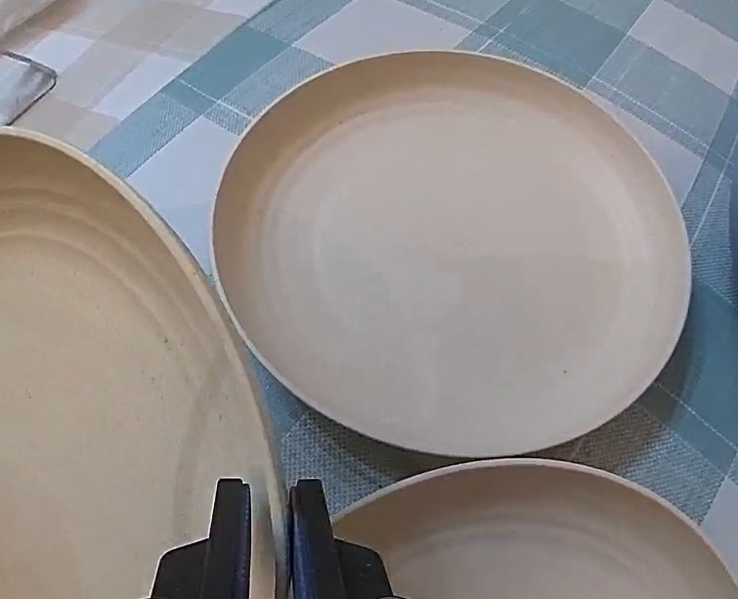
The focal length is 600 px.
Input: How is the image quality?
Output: The image is fairly clear and evenly lit, though a little soft in fine detail.
Input: Could you estimate how far the large cream plate located at column 39, row 400 is from the camera? Use a full sentence.
Output: The camera sees the large cream plate located at column 39, row 400 at a depth of 14.5 cm.
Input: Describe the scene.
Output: Three round, cream-coloured plates sit on a blue, white and beige checked tablecloth. One is fully in view, while the other two are cut off by the left and bottom edges. The dark tips of a gripper are at the bottom, with the rim of the left plate between or just behind them.
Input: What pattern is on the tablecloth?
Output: A checked plaid pattern
